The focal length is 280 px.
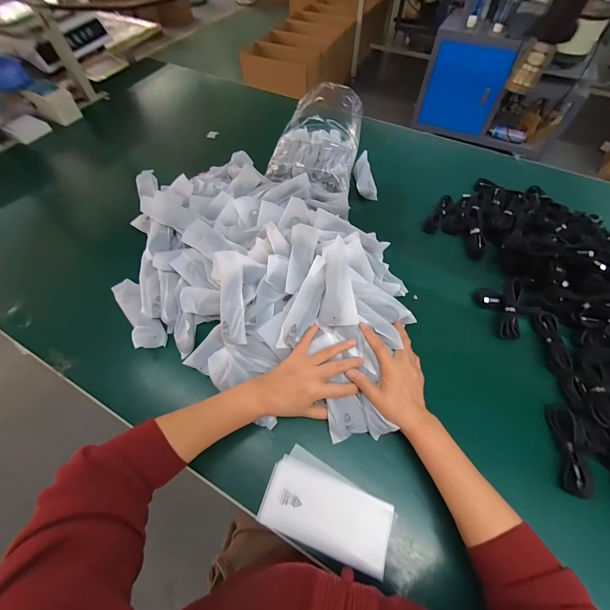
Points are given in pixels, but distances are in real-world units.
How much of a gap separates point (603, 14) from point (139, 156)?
2.242 meters

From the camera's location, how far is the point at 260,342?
0.452 meters

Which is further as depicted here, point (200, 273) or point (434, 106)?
point (434, 106)

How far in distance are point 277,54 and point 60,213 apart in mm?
1973

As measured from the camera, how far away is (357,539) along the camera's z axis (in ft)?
1.177

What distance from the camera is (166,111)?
1.133m

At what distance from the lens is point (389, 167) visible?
2.751 feet

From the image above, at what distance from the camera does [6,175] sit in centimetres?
75.0

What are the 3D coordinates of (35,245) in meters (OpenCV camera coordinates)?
(-0.847, -0.188, 0.880)

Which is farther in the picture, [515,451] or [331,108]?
[331,108]

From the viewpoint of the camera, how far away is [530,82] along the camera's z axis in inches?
9.92

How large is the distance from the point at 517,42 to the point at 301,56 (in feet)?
4.682

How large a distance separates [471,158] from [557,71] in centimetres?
147.7

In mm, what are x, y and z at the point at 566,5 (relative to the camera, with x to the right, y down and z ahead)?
(207, -237, 222)

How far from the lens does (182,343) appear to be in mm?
465

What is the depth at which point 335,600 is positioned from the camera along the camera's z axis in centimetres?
24.6

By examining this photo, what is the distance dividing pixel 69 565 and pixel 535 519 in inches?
22.73

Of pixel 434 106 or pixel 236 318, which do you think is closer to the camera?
pixel 236 318

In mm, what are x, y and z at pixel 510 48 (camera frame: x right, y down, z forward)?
(1108, -1381, 1509)

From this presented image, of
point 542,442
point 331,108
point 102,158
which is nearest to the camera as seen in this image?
point 542,442

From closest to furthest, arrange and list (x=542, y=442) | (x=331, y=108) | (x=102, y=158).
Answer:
(x=542, y=442)
(x=331, y=108)
(x=102, y=158)

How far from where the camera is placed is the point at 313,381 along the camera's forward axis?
0.388 metres

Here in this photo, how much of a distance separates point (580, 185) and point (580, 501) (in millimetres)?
725
